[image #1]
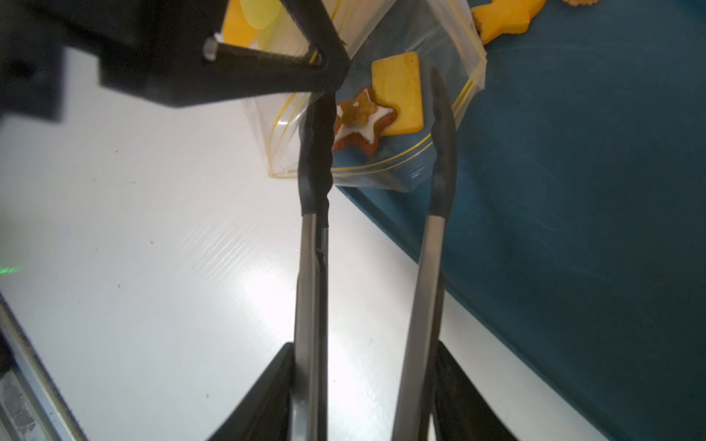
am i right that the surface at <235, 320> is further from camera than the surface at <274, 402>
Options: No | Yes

Yes

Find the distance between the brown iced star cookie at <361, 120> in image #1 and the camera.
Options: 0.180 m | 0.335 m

0.180 m

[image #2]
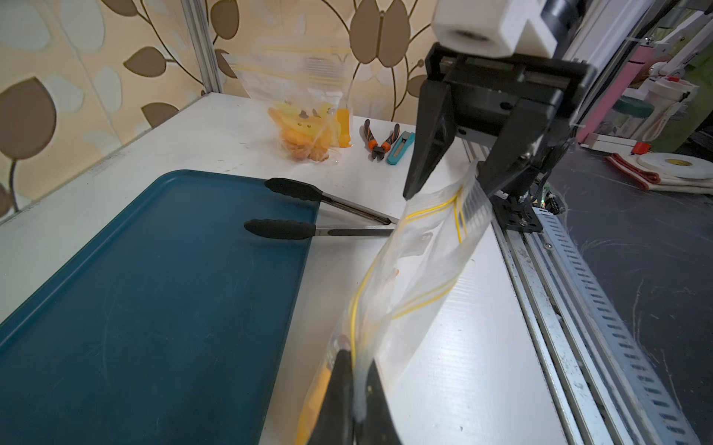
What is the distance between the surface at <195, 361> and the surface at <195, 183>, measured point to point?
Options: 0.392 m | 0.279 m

0.279 m

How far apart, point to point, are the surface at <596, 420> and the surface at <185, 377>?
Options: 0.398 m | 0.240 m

0.398 m

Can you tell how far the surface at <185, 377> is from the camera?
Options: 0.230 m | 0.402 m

0.230 m

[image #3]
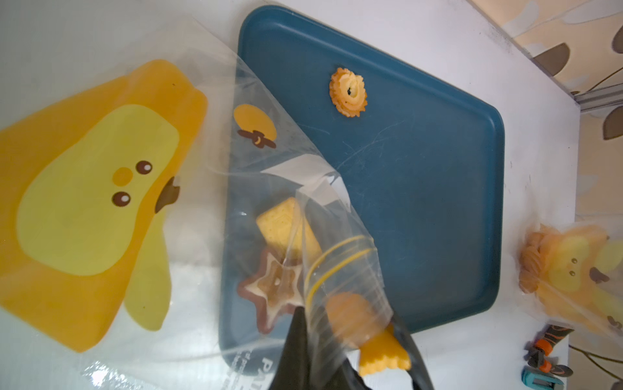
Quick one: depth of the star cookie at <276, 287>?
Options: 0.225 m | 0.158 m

0.158 m

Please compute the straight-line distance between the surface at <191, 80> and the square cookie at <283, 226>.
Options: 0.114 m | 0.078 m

0.114 m

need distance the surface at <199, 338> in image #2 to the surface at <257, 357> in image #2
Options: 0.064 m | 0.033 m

0.064 m

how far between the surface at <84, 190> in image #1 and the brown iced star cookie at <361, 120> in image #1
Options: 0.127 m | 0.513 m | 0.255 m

0.255 m

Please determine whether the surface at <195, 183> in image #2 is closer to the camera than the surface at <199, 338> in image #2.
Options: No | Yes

No

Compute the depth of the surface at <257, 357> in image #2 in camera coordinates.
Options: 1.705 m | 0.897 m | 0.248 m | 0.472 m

0.248 m

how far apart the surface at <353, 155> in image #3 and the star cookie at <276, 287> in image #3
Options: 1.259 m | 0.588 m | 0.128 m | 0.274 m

0.128 m

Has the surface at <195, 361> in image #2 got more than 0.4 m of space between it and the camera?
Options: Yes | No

No

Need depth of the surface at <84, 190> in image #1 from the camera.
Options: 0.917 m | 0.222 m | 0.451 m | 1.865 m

0.222 m

